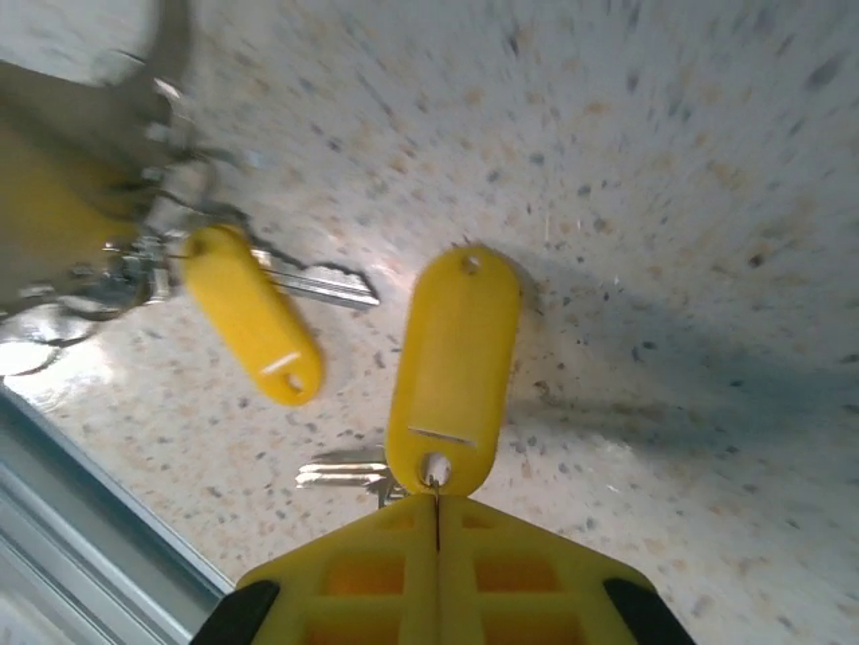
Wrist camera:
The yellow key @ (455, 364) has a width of 2.1 cm.
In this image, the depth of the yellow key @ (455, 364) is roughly 9.7 cm.
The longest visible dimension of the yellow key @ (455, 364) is 3.9 cm.
